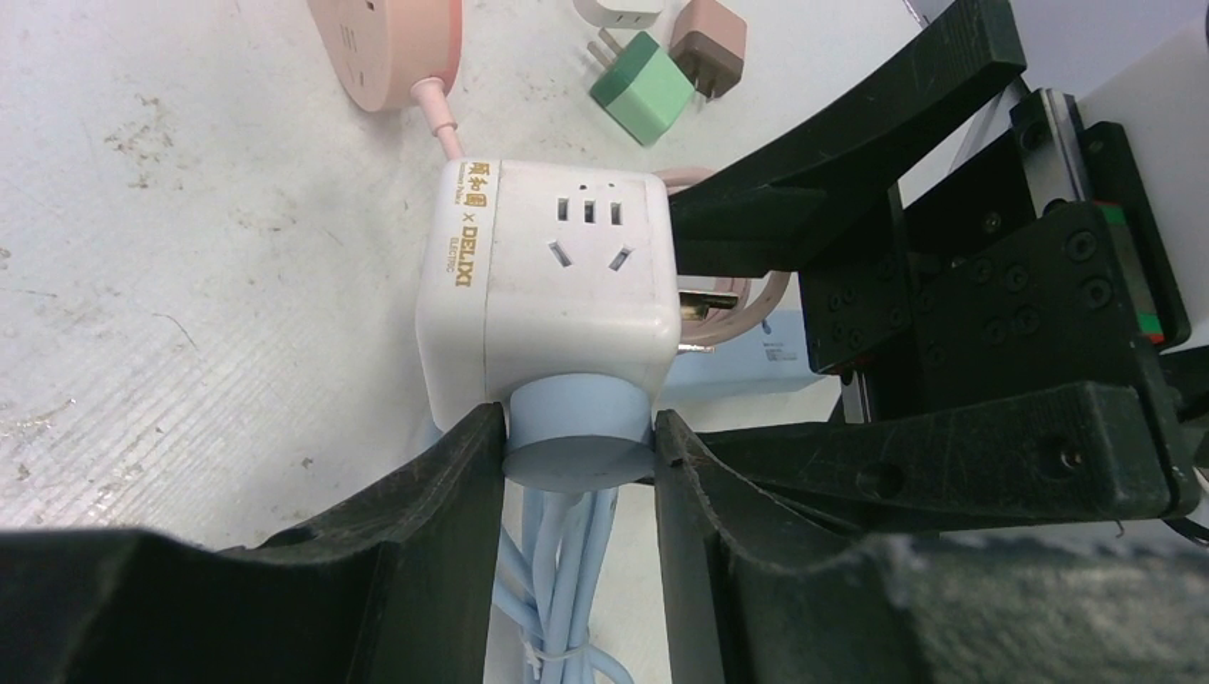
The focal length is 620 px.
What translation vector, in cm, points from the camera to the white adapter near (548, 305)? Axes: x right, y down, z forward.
[-1.1, -0.9, 13.1]
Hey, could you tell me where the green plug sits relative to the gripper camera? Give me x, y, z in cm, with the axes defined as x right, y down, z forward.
[2.3, -14.0, 32.9]
